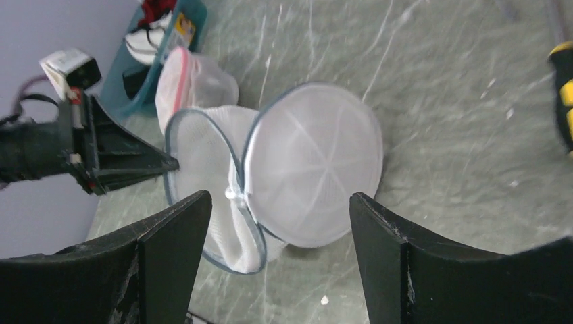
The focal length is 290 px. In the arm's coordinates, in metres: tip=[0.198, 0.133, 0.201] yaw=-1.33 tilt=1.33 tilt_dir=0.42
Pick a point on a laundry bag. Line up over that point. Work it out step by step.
Laundry bag: at (281, 161)
Going straight down, the gripper lands at: (403, 240)
Error right in the picture ≈ -0.056 m
Error up in the picture ≈ 0.057 m
Picture right, in the arm's axes = (cos(yaw), sin(yaw)) = (cos(-1.33), sin(-1.33)) = (0.238, -0.971)
Picture up, in the arm's axes = (-sin(yaw), cos(yaw)) = (0.971, 0.238)
Move = error right × picture right + error up × picture up = -0.056 × (0.238, -0.971) + 0.057 × (0.971, 0.238) = (0.042, 0.068) m
New position = tip + move = (0.198, 0.133) + (0.042, 0.068) = (0.240, 0.201) m
Length of the move = √(0.042² + 0.068²) = 0.080 m
Lined up already (within 0.02 m)? 0.080 ≥ 0.02, so no
